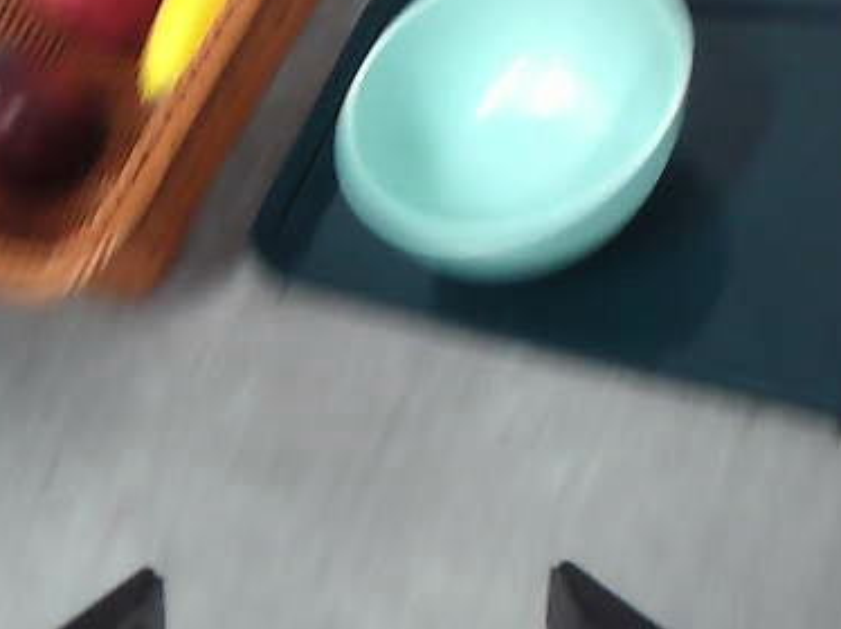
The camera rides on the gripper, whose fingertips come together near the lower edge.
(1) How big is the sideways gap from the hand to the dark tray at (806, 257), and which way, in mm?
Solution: 150 millimetres to the right, roughly.
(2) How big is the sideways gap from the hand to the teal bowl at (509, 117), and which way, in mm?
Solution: 62 millimetres to the right, roughly.
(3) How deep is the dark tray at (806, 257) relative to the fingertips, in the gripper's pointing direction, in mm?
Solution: It's 220 millimetres.
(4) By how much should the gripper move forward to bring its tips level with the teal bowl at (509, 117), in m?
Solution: About 0.304 metres, forward only.
